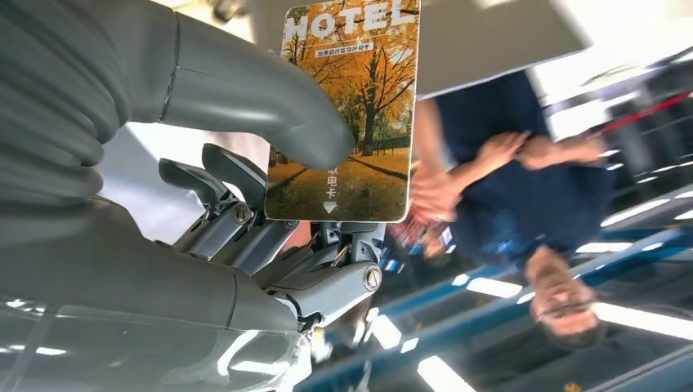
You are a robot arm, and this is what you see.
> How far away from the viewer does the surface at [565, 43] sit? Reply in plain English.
The surface at [565, 43] sits 19.4in from the camera.
